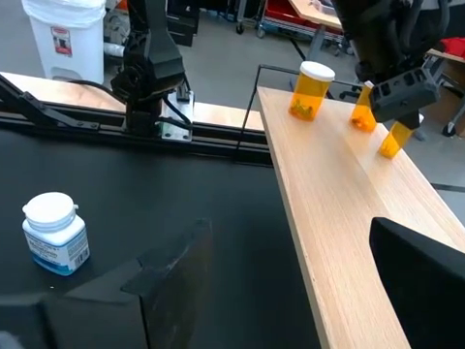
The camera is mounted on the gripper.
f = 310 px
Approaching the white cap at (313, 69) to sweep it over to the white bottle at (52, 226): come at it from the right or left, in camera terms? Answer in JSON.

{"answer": "right"}

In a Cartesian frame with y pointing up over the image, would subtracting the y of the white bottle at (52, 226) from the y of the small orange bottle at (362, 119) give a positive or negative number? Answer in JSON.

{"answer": "positive"}

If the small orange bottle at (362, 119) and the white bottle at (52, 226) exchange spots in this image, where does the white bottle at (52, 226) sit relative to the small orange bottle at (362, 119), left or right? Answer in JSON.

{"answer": "right"}

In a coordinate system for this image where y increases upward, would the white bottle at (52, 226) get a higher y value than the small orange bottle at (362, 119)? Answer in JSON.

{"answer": "no"}

